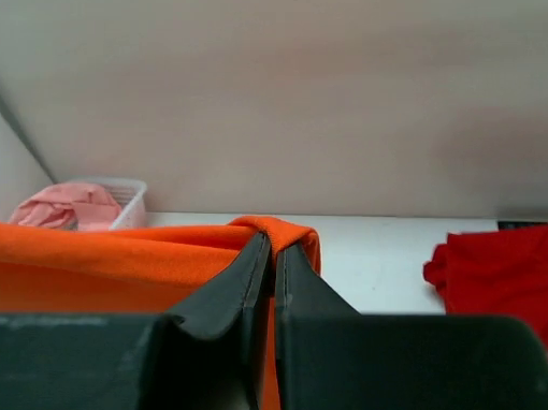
Prompt: Does the darker red t-shirt near <541, 278> fall at a range of less than 900 millimetres from the camera? (yes/no)
Response: Yes.

Prompt: Can you tell me whether the pale pink t-shirt near <62, 205> or pixel <499, 204> is closer to the camera?
Response: pixel <499, 204>

Prompt: Let me know the depth of pixel <350, 101>. Answer in millimetres. Just the number.
Response: 692

